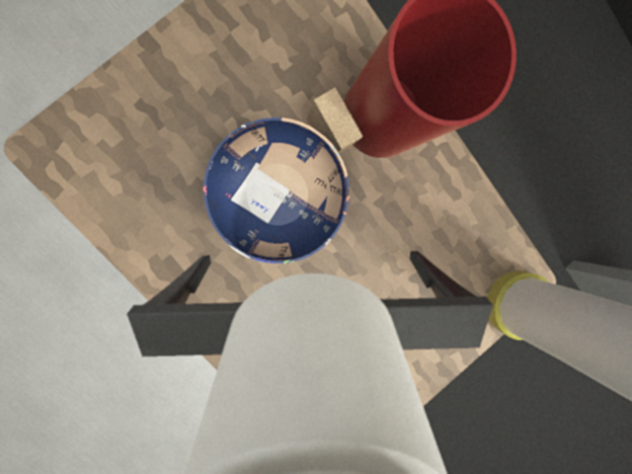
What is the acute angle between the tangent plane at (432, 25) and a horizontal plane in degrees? 90°
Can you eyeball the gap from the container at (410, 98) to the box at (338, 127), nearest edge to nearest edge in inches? 0.3 inches
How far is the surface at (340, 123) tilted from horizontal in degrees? 0°
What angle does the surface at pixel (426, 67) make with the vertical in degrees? 0°
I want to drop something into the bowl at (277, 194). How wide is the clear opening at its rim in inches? 5.4 inches
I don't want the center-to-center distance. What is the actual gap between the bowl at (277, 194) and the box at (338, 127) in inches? 0.2 inches
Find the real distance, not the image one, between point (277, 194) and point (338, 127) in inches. 4.1 inches
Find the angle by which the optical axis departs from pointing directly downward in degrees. 10°
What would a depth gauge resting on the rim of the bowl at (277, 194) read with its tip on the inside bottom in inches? 2.4 inches
